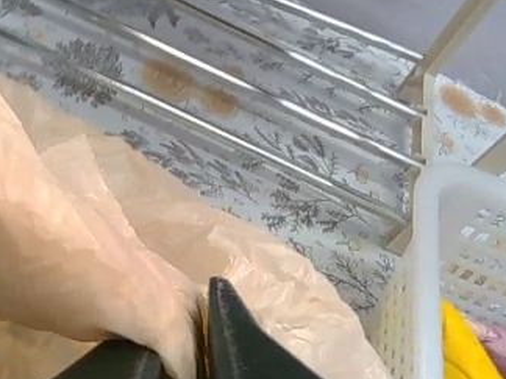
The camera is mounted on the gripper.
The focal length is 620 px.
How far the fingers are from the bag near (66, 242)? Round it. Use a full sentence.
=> The distance from the fingertips to the bag near (66, 242) is 6cm.
